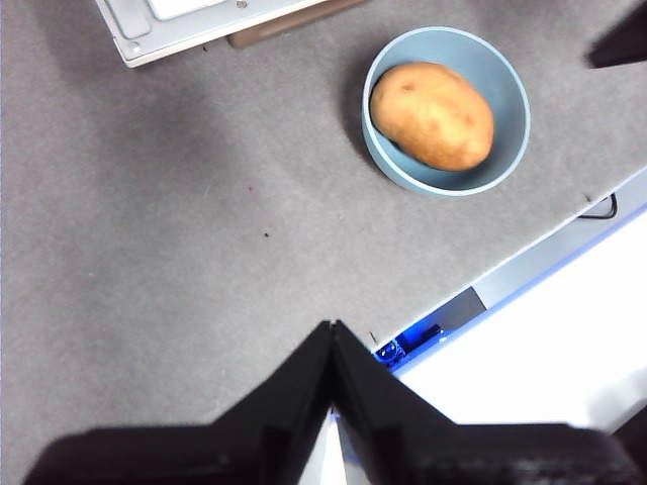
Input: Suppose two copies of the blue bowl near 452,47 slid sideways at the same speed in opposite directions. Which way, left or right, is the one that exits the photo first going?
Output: right
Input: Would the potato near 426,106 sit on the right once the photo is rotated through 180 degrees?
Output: no
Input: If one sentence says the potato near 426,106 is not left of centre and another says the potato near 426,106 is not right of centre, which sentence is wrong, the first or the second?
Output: the second
